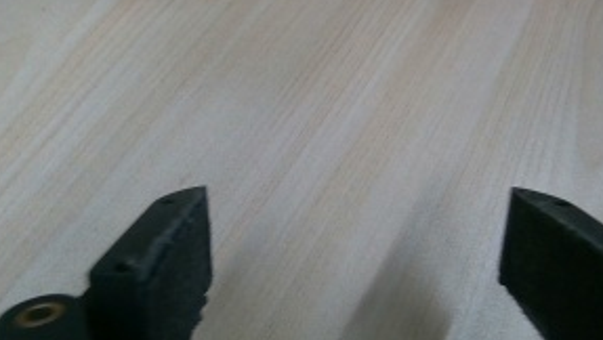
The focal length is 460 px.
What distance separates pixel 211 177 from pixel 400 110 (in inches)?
2.38

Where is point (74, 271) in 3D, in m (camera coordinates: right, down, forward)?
(-0.056, 0.025, 0.113)

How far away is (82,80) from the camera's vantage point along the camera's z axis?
5.34 inches

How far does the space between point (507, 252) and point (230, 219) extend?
0.068 meters

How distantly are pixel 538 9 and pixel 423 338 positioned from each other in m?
0.125

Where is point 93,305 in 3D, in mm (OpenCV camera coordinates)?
(-28, 18, 62)

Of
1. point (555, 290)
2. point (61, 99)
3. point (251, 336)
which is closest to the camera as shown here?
point (555, 290)

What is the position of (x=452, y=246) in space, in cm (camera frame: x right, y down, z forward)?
(4.1, 2.1, 12.2)

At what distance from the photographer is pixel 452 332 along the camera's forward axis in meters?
0.113

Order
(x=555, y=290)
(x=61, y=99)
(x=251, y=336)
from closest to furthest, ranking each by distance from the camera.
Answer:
1. (x=555, y=290)
2. (x=251, y=336)
3. (x=61, y=99)

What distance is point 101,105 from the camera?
0.133m

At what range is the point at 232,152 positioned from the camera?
0.130 metres

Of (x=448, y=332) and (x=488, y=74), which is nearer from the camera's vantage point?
(x=448, y=332)

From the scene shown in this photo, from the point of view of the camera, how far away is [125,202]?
0.121m

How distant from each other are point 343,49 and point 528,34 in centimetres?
6.6

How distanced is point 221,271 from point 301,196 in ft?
0.096

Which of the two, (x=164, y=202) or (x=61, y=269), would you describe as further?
(x=61, y=269)

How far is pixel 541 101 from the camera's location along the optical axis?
0.145 metres

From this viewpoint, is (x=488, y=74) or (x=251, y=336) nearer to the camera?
(x=251, y=336)

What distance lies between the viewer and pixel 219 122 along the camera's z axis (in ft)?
0.437

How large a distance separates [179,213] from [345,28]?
0.321 feet

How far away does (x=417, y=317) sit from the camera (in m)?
0.114

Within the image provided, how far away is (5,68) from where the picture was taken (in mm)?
135
